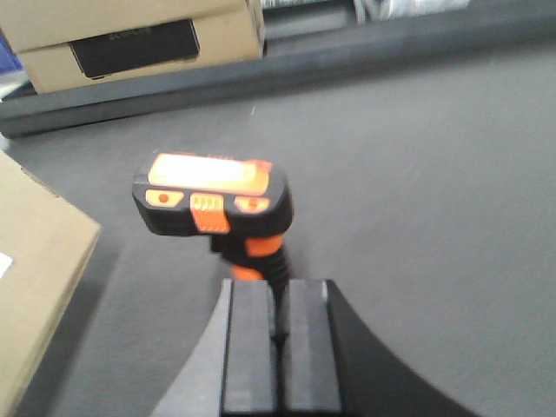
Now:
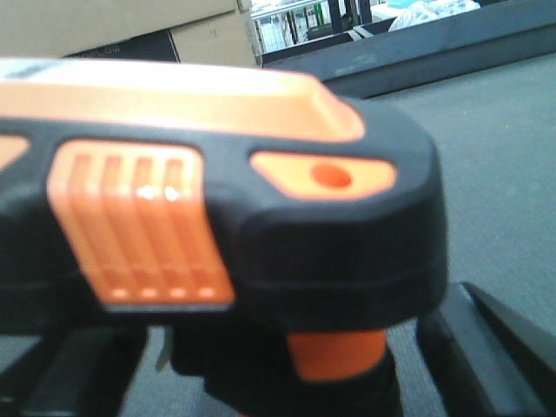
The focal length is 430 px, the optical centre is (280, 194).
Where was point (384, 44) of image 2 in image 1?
[359, 43]
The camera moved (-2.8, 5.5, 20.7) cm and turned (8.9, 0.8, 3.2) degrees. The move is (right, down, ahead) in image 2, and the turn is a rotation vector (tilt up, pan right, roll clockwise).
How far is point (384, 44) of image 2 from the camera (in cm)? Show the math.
Match in image 1: (359, 43)
Lens distortion: small
Corrected for the turn = (359, 43) rotated by (-8.9, -0.8, -3.2) degrees = (343, 111)
Parallax in y = 111 - 44 = 67 px
Pixels from centre = 111 - 194 = -83 px
Depth = (focal length × move down - pixels from centre × move ahead) / parallax = (430 × 5.5 - (-83) × 20.7) / 67 = (2365 - (-1718.1)) / 67 = 4083.1 / 67 = 60.9 cm
